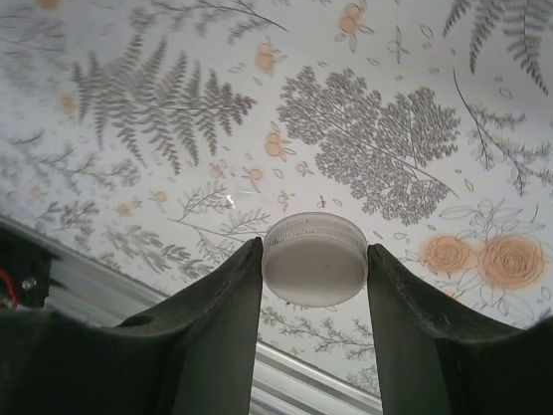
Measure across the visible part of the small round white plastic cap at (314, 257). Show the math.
Actual span ≈ 3.7 cm
Endpoints: (314, 213), (314, 307)
Span in the image = 307 - 213 = 94 px
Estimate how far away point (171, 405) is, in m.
0.062
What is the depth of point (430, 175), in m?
0.256
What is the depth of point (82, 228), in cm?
35.3
